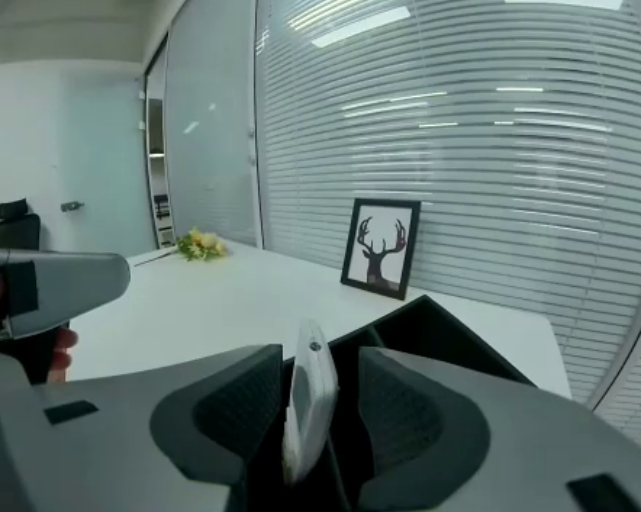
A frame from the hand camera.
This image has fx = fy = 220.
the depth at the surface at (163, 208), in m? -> Looks like 2.239 m.
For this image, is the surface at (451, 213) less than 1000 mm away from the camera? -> Yes.
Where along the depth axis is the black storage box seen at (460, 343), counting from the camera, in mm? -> Approximately 151 mm.
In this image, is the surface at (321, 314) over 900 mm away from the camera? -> No.
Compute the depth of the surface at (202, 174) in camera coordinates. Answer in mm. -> 1038 mm, roughly.
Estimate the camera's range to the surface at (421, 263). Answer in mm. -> I'd estimate 502 mm.
